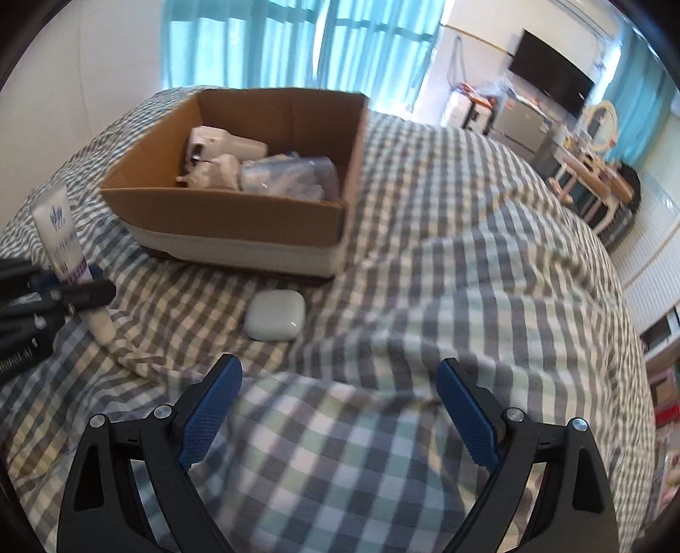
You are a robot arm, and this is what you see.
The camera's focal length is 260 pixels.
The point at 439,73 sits 144.8 cm from the camera.
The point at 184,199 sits 15.0 cm from the camera.
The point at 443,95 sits 158.3 cm from the camera.
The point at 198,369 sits 17.2 cm from the camera.
